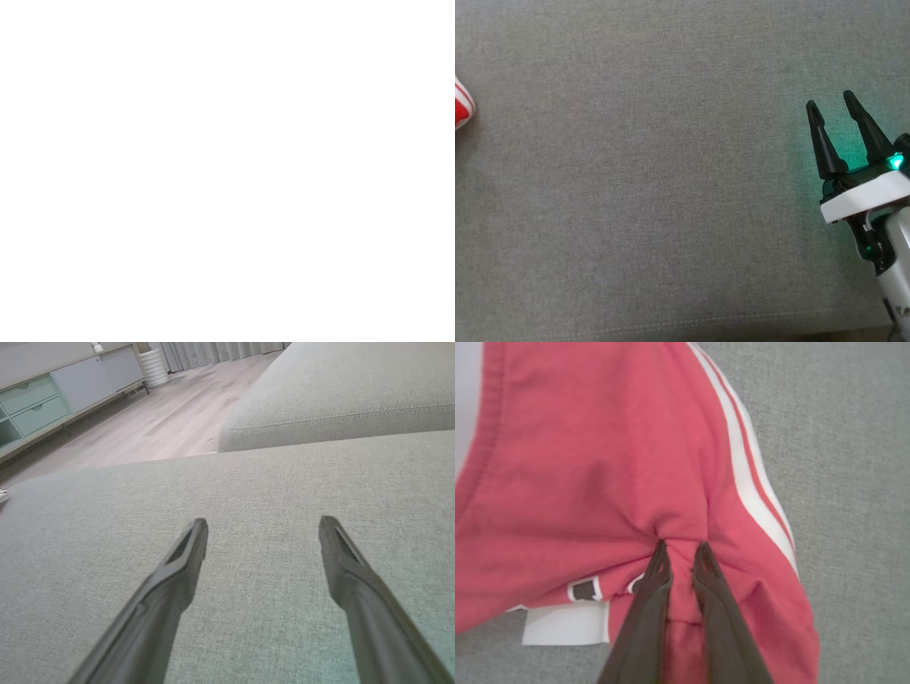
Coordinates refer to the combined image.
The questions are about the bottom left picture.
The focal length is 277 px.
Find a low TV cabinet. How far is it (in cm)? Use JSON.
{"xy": [12, 409], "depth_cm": 172.8}
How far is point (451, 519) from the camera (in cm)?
17.7
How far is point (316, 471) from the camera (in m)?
0.265
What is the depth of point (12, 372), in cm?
201.4
